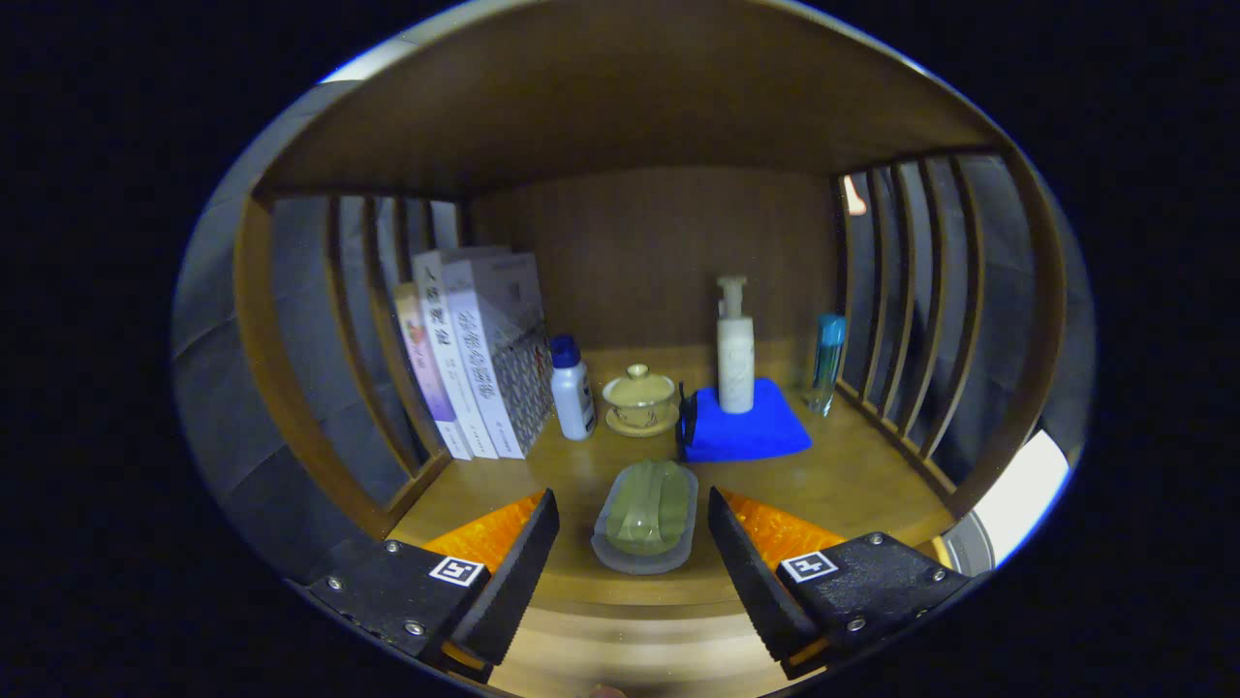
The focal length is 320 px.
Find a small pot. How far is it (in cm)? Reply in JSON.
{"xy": [639, 394], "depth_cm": 33.8}
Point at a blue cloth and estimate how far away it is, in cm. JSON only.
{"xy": [756, 434], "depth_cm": 30.9}
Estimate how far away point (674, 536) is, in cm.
18.5
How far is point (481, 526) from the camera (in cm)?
10.1
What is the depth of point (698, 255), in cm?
38.1
